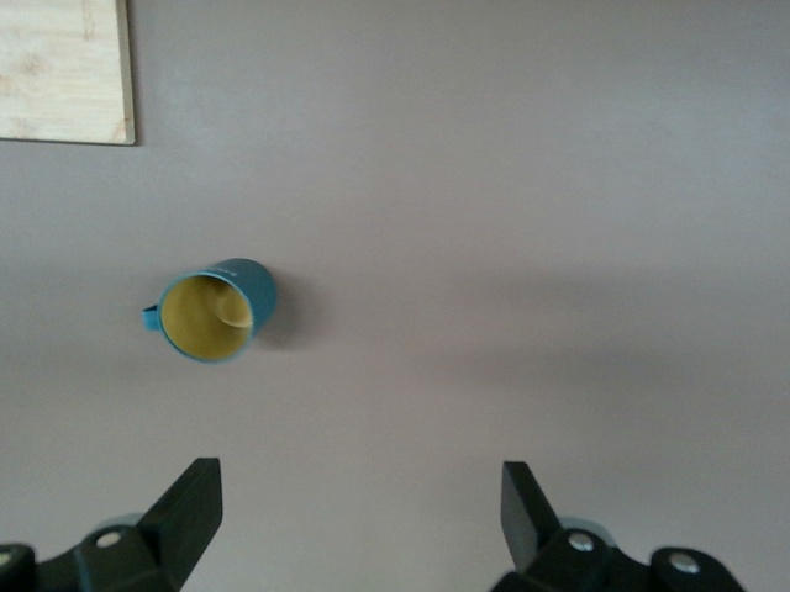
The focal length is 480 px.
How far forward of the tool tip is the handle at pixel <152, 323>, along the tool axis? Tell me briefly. 26.8cm forward.
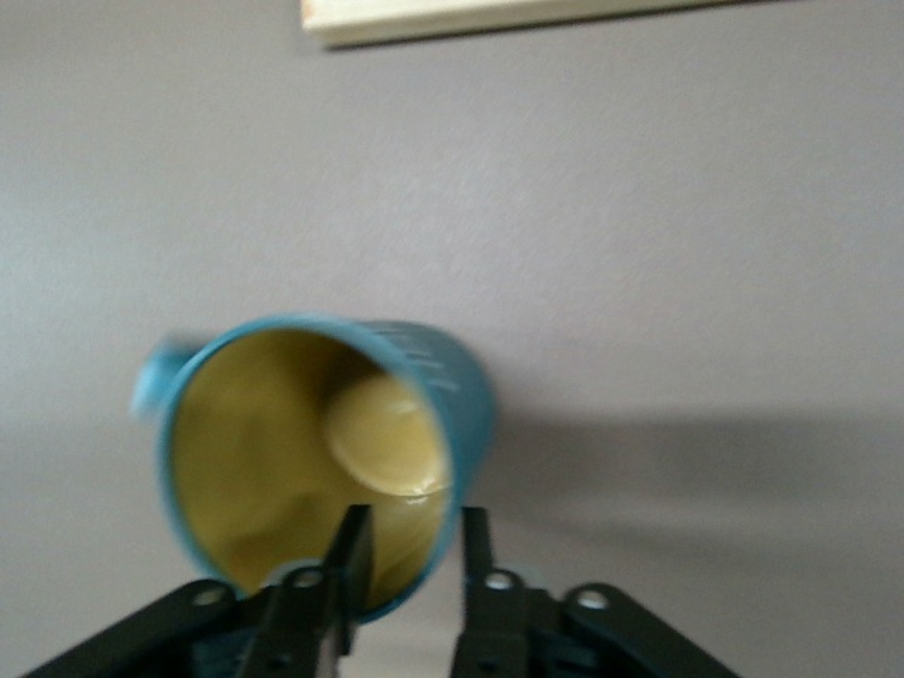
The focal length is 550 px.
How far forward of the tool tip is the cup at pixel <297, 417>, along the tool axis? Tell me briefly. 4.8cm forward.
